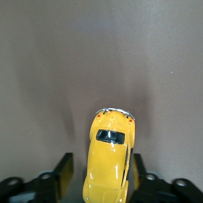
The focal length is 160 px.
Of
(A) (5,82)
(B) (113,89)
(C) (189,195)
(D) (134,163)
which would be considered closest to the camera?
(C) (189,195)

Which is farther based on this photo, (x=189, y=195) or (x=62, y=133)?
(x=62, y=133)

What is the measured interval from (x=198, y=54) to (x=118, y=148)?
121 mm

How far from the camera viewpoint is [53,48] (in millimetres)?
182

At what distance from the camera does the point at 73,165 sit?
191mm

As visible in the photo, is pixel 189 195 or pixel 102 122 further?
pixel 102 122

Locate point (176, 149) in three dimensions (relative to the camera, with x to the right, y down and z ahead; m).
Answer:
(0.080, 0.051, 0.167)

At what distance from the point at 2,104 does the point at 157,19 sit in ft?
0.642

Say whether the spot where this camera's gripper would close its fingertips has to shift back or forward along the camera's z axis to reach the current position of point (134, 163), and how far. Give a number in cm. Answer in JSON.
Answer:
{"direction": "back", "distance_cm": 2.4}

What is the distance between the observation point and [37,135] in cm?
19.6

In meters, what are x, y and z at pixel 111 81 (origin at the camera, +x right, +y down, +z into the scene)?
(0.011, -0.021, 0.173)

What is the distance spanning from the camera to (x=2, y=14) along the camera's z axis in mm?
189

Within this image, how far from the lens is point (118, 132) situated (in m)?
0.148

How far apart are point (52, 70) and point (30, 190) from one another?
120 millimetres

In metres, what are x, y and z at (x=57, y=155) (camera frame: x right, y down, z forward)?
(-0.051, 0.063, 0.194)

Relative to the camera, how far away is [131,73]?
16.9cm

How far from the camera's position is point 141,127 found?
0.565 ft

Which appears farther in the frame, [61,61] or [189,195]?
[61,61]

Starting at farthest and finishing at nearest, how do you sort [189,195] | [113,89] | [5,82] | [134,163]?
[5,82], [113,89], [134,163], [189,195]

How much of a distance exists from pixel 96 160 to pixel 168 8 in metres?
0.161

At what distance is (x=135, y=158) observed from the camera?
14.0 cm

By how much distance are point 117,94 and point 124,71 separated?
0.025 m

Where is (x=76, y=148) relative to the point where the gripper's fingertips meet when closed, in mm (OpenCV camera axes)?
(-31, -7, 25)

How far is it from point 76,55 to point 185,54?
113 millimetres

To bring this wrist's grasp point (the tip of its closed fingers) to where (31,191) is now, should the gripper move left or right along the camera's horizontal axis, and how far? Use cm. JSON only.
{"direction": "left", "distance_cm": 4.8}

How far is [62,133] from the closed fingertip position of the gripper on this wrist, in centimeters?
5.8

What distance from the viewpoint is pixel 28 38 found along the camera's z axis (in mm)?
186
